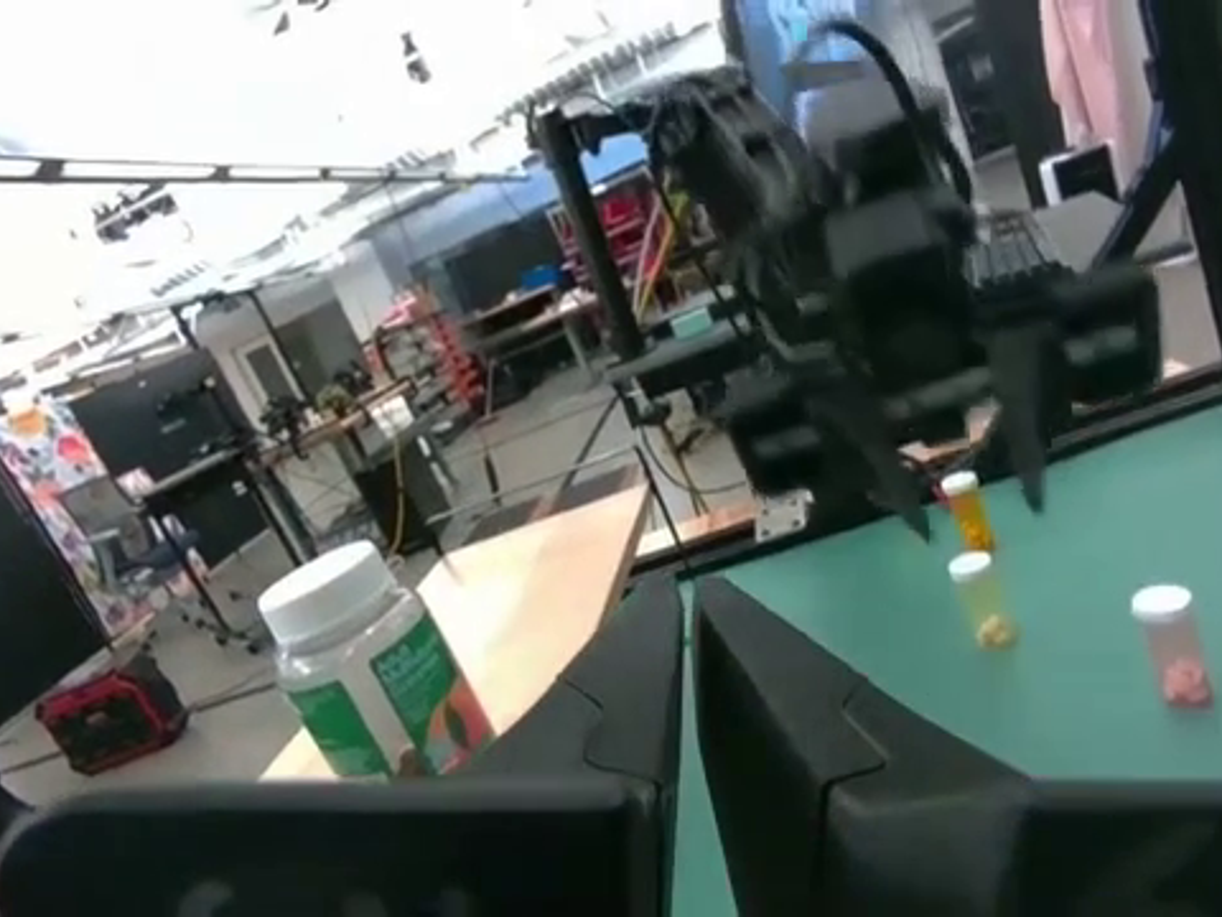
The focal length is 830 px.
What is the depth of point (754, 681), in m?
0.07
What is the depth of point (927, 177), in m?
0.37
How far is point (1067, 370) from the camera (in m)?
0.34
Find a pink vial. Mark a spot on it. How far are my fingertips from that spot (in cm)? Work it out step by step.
Where the fingertips would meet: pixel (687, 611), depth ≈ 11.0 cm
Pink vial: pixel (1159, 607), depth ≈ 43.5 cm
Ahead = object depth − fingertip depth = 43.5 − 11.0 = 32.5 cm
Right of the fingertips ≈ 28.2 cm
Down from the fingertips ≈ 5.6 cm
Total distance = √(ahead² + right² + down²) = √(32.5² + 28.2² + 5.6²) = 43.4 cm
